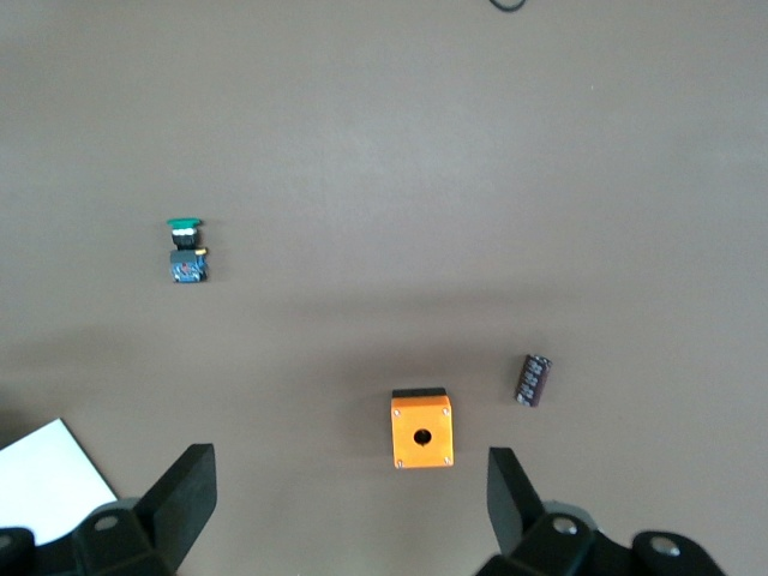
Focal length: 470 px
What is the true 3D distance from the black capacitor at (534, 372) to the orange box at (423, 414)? About 0.16 m
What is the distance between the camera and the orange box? About 0.56 m
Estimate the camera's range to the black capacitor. About 0.59 m
